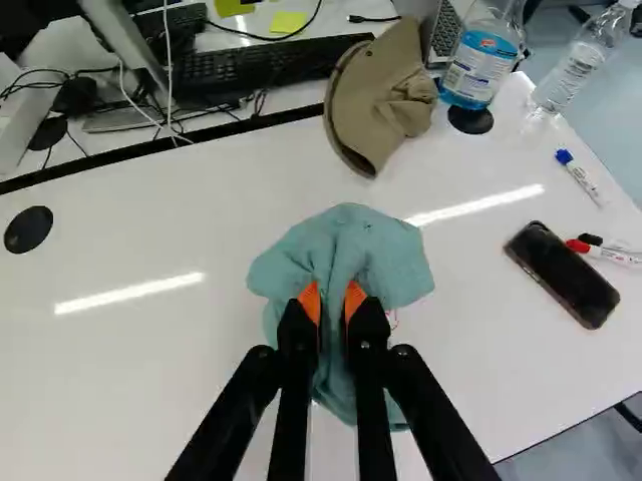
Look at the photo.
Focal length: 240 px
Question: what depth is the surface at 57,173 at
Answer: 42.8 cm

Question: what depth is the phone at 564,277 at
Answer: 34.3 cm

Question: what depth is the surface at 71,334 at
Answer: 32.5 cm

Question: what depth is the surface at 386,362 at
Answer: 11.8 cm

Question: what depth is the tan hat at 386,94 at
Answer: 44.7 cm

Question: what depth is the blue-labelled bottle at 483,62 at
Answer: 39.5 cm

